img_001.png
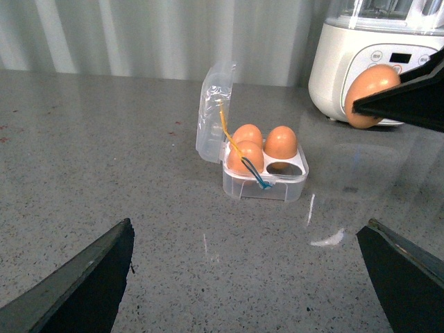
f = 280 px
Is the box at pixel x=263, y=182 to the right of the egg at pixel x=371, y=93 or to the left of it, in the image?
left
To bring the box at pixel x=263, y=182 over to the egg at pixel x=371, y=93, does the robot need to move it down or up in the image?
up
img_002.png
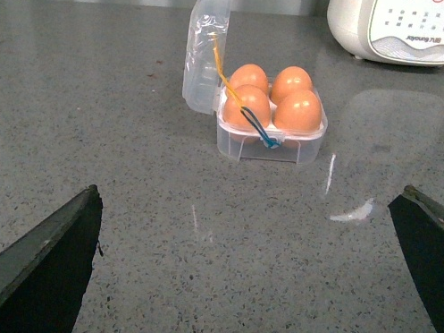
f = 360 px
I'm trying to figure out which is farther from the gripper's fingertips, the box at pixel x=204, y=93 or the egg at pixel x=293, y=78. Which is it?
egg
